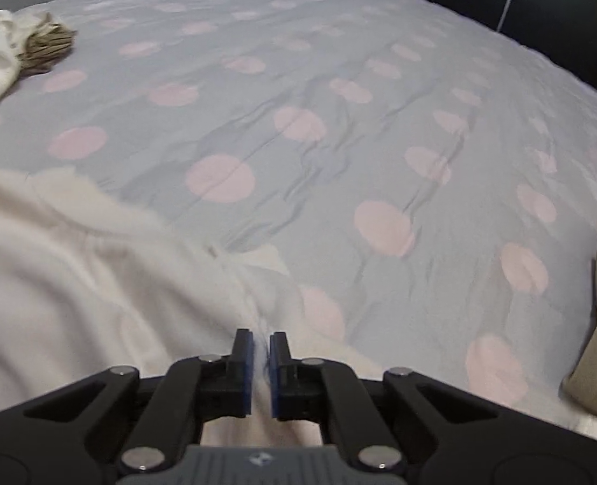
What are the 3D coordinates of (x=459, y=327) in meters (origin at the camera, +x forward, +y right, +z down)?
(0.338, 0.146, 0.075)

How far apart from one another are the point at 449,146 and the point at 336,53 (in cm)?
30.1

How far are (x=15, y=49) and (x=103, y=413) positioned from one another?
27.78 inches

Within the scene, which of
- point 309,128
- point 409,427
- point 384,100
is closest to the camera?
point 409,427

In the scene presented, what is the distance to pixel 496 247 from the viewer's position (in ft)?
1.367

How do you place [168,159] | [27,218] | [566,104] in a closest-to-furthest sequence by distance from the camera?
[27,218]
[168,159]
[566,104]

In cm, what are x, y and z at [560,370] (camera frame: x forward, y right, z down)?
(32.1, 26.1, 12.3)

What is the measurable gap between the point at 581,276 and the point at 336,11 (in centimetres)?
83.2

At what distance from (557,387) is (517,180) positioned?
32.1cm

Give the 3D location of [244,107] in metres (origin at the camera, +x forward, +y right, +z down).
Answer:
(0.504, -0.068, -0.177)

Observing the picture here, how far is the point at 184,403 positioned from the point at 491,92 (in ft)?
2.794

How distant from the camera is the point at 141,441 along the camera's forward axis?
0.059 m

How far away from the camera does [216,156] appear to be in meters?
0.425

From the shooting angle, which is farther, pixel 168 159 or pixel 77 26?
pixel 77 26

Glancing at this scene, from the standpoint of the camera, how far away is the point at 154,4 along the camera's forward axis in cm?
78.6

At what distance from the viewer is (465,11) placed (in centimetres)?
193.3

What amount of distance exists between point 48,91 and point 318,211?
433 millimetres

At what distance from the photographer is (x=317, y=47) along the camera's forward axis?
27.51 inches

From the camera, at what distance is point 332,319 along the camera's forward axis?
1.038 feet

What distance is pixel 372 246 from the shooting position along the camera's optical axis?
38.1 centimetres

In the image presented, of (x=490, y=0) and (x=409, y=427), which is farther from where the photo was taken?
(x=490, y=0)

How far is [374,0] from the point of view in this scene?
107.6 centimetres

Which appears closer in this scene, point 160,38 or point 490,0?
point 160,38
